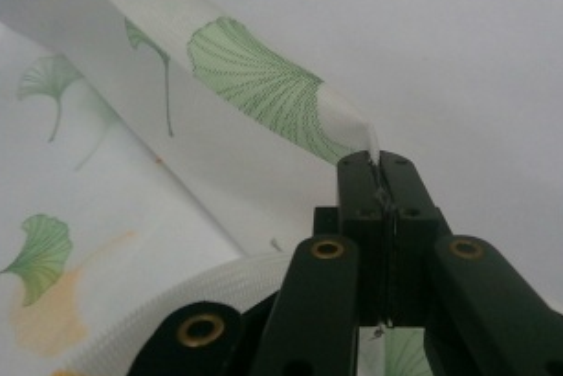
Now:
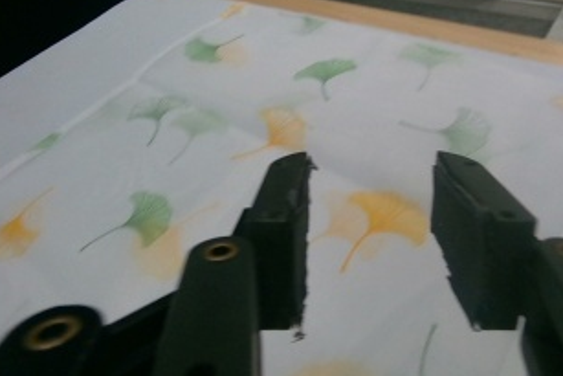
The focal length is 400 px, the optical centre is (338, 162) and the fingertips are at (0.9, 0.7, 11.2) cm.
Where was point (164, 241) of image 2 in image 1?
[54, 294]
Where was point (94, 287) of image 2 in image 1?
out of view
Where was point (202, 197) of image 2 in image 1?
[112, 222]
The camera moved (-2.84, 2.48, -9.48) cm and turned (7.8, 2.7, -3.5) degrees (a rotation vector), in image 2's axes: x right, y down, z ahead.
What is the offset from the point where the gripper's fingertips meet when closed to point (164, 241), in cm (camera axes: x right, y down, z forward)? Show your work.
Same point in image 1: (54, 294)
Lens distortion: small
With the camera's turn undone = (54, 294) rotated by (-7.8, -2.7, 3.5) degrees = (-2, 344)
Shift in x = -2 - 164 = -166 px
Pixels from centre = -2 - 338 = -340 px
Depth = (focal length * move right - pixels from centre * move ahead) / shift = (400 * (-2.84) - (-340) * (-9.48)) / (-166) = (-1136 - 3223.2) / (-166) = -4359.2 / (-166) = 26.3 cm
Right of the camera = (x - centre x) * depth / focal length = (164 - 338) * 26.3 / 400 = -11.4 cm
Down from the camera = (y - centre y) * depth / focal length = (241 - 162) * 26.3 / 400 = 5.2 cm
Offset = (right, down, depth) - fingertips = (-11.4, 5.2, 26.3) - (0.9, 0.7, 11.2) = (-12.3, 4.5, 15.1) cm
Between the fingers? no
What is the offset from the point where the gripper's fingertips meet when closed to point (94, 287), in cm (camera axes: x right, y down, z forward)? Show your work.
Same point in image 1: out of view, so can't triangulate
Estimated depth: about 24.7 cm
Right of the camera: about -15.2 cm
Down from the camera: about 7.8 cm
Offset = (right, down, depth) - fingertips = (-15.2, 7.8, 24.7) - (0.9, 0.7, 11.2) = (-16.1, 7.1, 13.5) cm
Between the fingers? no
